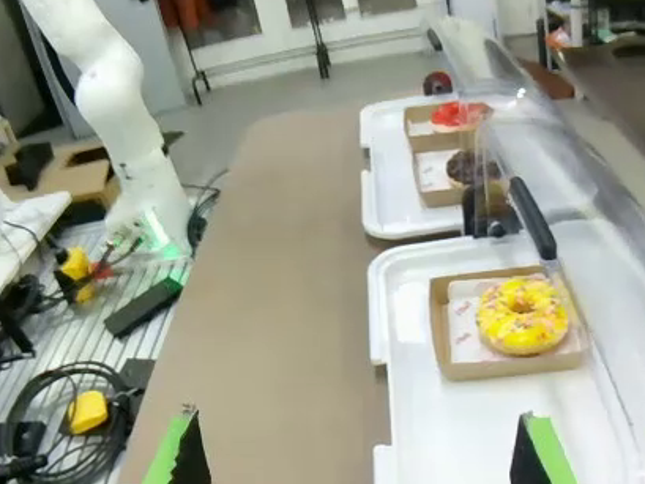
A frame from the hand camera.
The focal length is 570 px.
**camera to the yellow donut at (521, 316) longer than camera to the spot at (503, 212)? Reply YES or NO.**
NO

**Guess how far the spot at (303, 106) is from the lens. Roughly is fine. Write numbers in words.**
three hundred eighty centimetres

**From this vantage point, how far off is the spot at (10, 76)? Roughly is fine. Write numbers in words.**
four hundred fifty-two centimetres

**Tell me how far it is between the spot at (287, 3) and the yellow donut at (521, 316). Roughly is fine. Write numbers in words.**
four hundred twenty-four centimetres

**What's the additional depth of the spot at (287, 3) compared with the spot at (606, 11)? Roughly is fine. Write numbers in words.**
one hundred fifty-five centimetres

